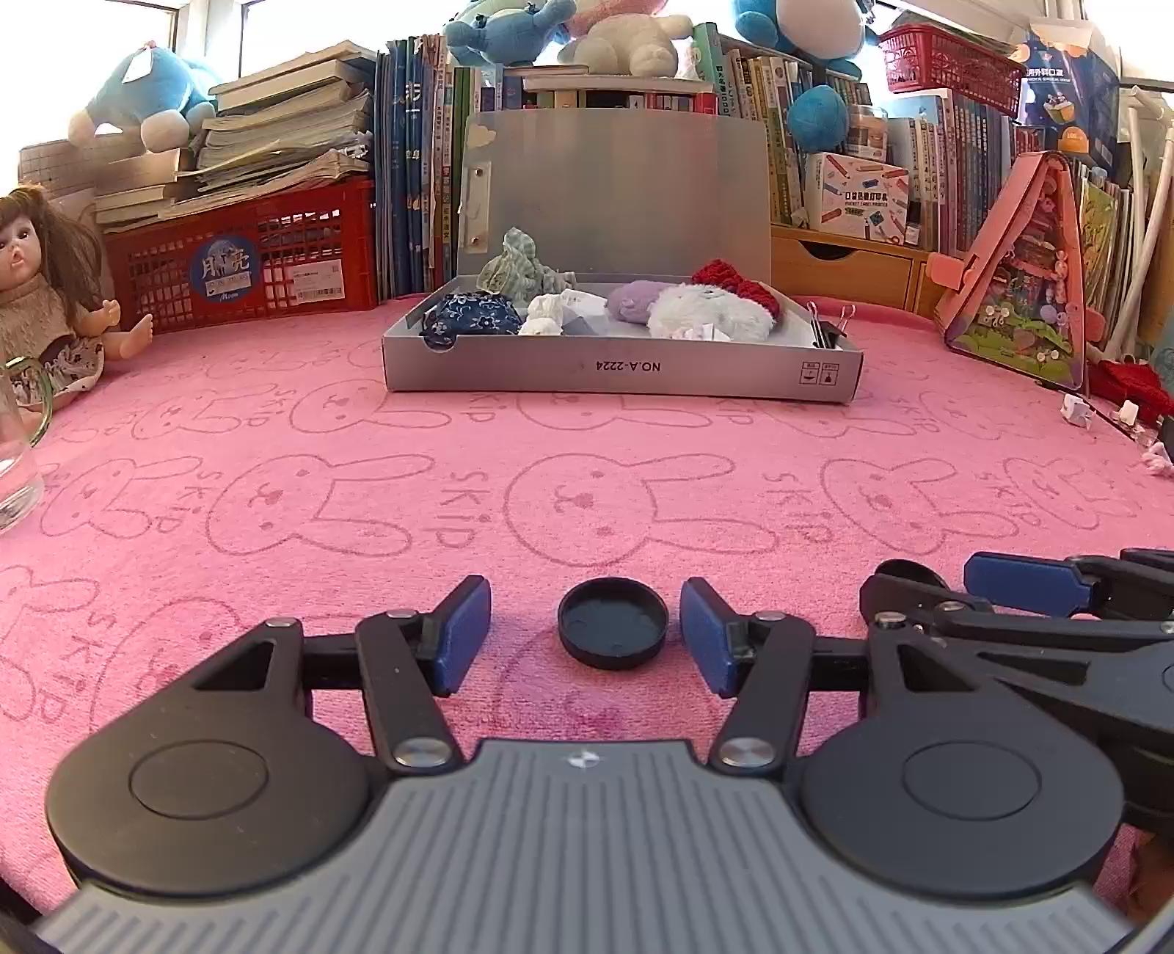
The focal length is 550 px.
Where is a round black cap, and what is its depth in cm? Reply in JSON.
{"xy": [613, 622], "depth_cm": 15.6}
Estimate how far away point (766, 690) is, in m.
0.074
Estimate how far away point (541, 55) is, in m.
0.505
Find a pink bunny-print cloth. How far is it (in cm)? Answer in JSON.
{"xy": [588, 456], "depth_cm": 25.7}
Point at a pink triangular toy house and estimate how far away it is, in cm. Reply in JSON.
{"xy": [1028, 279], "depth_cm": 40.8}
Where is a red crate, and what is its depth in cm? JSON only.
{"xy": [250, 257], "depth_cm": 49.1}
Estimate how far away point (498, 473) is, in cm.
24.2
